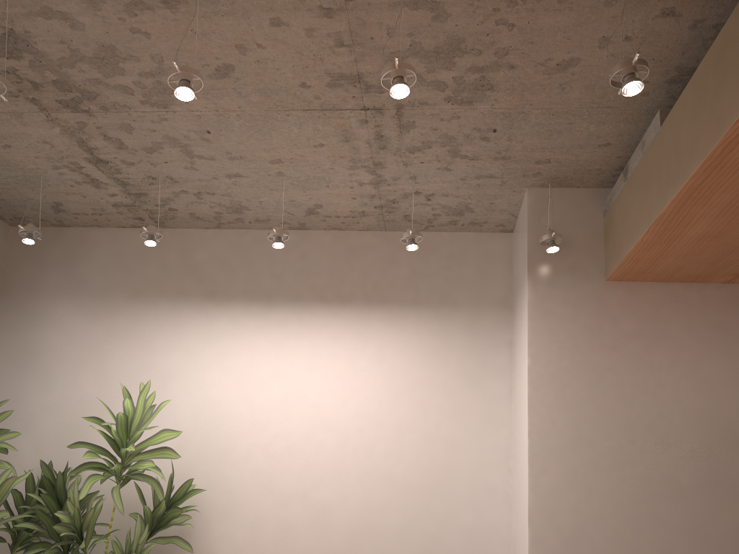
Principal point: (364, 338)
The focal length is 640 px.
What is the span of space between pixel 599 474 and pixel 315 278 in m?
2.39

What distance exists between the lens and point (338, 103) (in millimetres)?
3231

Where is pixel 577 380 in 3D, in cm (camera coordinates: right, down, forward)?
(123, 24, 368)

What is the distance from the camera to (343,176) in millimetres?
3983

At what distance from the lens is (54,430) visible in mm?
4684

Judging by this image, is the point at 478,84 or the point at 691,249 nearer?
the point at 478,84

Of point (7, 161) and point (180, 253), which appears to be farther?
point (180, 253)

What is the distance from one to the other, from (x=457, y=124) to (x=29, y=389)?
3.65 meters

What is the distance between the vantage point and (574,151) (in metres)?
3.55

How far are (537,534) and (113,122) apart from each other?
3.26 meters

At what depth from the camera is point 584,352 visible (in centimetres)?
371

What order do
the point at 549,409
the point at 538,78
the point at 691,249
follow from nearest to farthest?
1. the point at 538,78
2. the point at 691,249
3. the point at 549,409

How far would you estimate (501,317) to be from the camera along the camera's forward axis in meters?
4.54

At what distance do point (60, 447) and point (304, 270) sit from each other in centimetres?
220

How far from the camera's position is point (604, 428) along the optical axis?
142 inches

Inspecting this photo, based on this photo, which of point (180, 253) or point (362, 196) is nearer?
point (362, 196)

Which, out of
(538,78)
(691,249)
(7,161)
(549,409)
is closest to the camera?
(538,78)

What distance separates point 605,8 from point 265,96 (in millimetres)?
1606

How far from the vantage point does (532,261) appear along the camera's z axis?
388 centimetres

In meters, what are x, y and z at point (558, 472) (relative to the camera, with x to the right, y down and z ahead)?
(1.08, 0.75, 3.57)

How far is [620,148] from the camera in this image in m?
3.49

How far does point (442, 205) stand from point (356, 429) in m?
1.65

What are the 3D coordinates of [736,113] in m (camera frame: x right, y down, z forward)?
(1.26, -0.77, 2.16)
